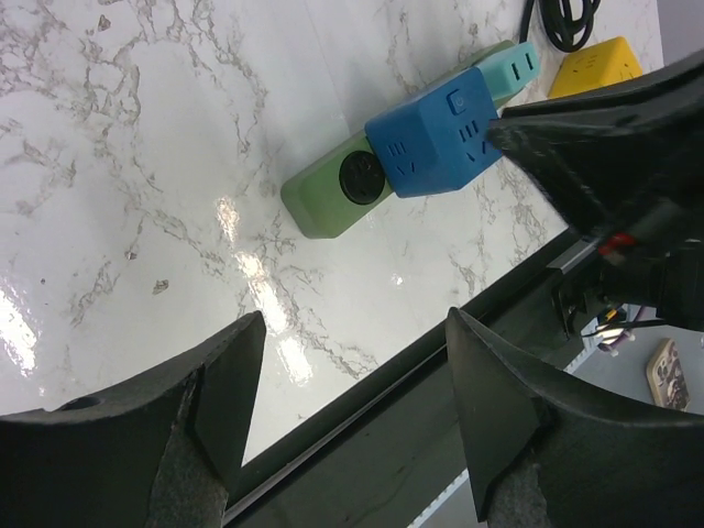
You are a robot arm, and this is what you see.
Seen from the wrist camera, if the arm fetches the yellow block at (607, 63) and brings it back to the gripper's starting point, is the trip out a move to the left? Answer: No.
Which sideways direction, right or left, would not bring the gripper nearer to the yellow block at (607, 63) as the camera sees it? Answer: Left.
